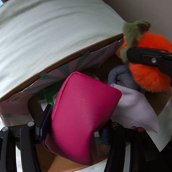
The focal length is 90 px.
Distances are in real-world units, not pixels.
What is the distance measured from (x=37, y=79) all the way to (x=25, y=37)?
188mm

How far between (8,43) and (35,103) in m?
0.216

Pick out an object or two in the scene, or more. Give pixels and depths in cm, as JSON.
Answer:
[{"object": "grey fleece cloth", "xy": [122, 78], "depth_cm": 14.7}, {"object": "soft pink leather pouch", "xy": [80, 111], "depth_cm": 7.5}, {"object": "green packet", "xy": [49, 98], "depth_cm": 16.5}, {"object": "open brown cardboard box", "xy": [58, 62], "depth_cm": 10.9}]

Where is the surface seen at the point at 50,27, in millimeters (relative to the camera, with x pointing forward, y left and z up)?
(208, 95, 165)

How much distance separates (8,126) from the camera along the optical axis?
9.8cm

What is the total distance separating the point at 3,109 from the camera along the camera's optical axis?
0.101 meters

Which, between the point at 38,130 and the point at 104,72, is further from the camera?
the point at 104,72

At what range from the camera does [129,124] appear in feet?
0.464

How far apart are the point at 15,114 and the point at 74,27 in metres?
0.256

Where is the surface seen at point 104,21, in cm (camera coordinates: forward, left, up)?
(23.2, -6.4, 19.8)

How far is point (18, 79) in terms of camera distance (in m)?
0.185

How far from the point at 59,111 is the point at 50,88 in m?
0.099

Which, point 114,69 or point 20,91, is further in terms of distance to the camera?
point 114,69

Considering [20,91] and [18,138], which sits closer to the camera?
[18,138]

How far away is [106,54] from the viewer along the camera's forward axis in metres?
0.163

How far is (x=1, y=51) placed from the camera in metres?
0.180

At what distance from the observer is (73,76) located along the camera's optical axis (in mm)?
91

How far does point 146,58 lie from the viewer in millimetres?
70
